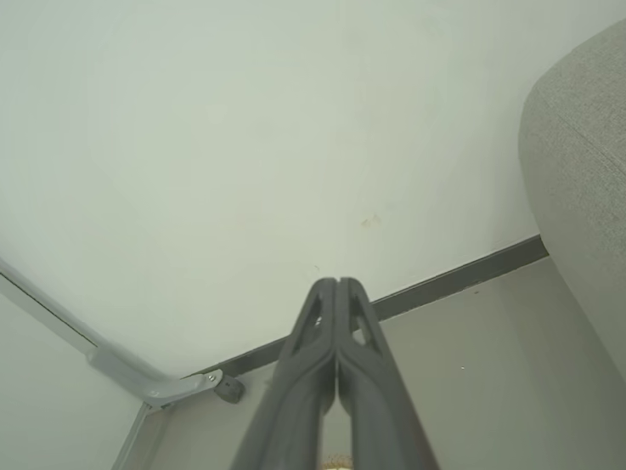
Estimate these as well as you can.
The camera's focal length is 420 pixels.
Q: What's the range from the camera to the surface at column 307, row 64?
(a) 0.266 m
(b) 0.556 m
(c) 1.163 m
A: b
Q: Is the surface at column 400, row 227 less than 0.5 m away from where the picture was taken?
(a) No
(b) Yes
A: a
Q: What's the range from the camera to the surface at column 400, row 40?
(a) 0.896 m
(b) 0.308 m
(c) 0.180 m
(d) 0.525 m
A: d
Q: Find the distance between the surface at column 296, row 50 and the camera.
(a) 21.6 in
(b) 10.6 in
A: a
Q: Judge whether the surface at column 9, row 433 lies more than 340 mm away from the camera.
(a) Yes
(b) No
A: a
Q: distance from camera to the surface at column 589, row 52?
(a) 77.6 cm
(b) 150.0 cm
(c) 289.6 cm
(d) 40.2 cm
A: d
